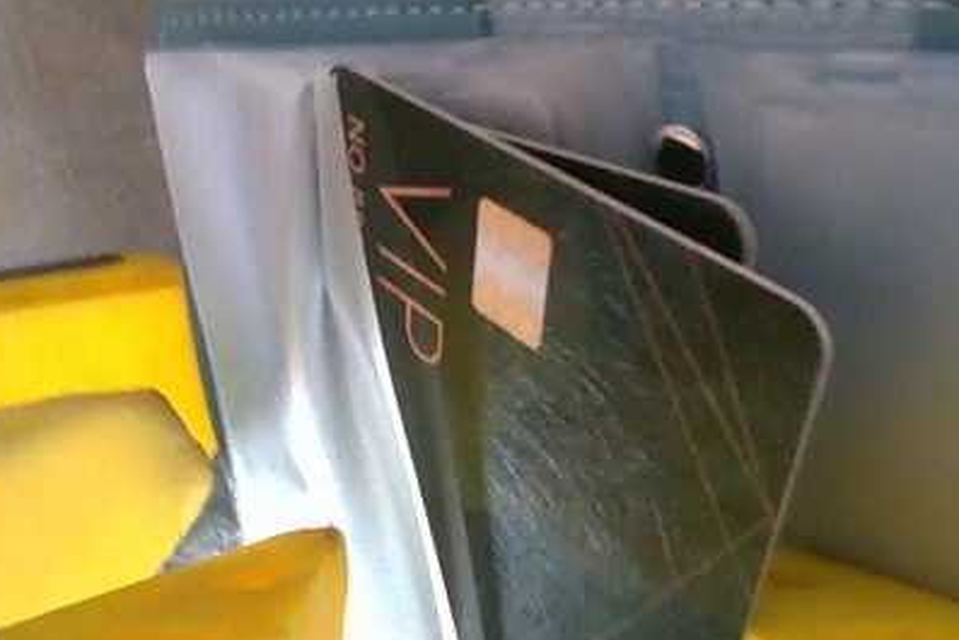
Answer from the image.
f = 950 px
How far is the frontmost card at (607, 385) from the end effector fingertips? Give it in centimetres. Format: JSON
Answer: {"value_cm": 3.0}
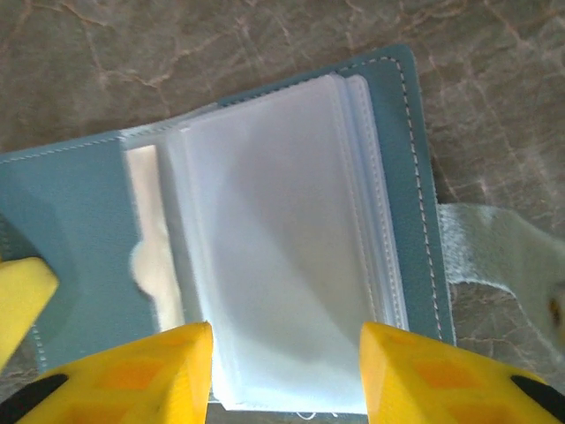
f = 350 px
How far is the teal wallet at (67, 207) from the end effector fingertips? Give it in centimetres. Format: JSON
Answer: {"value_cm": 10.1}
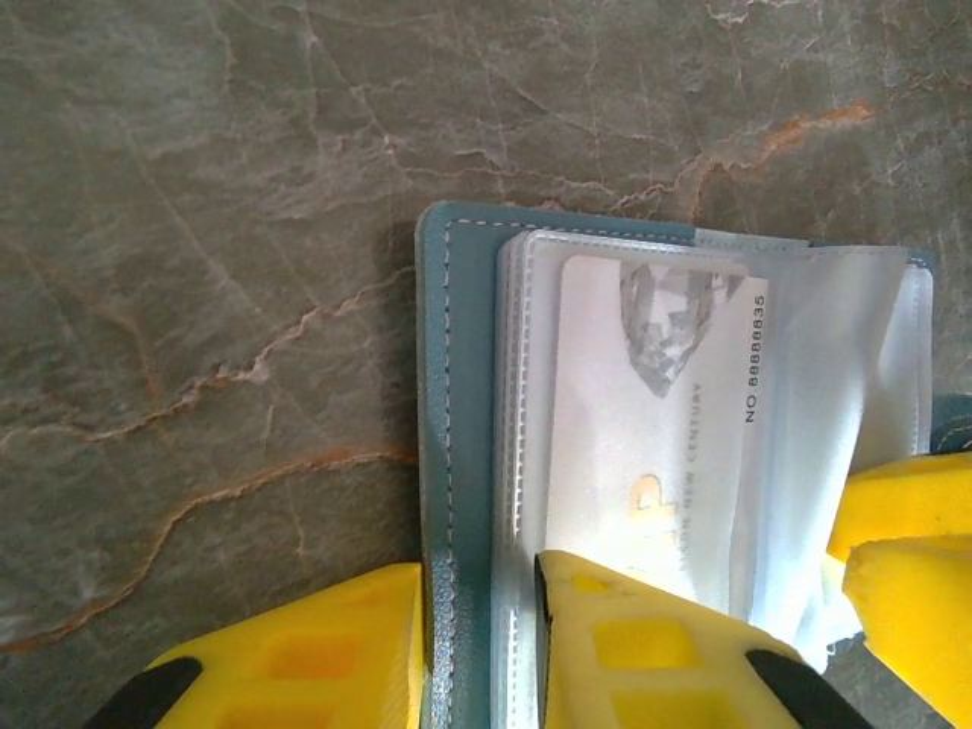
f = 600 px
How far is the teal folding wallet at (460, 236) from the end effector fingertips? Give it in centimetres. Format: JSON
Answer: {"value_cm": 5.4}
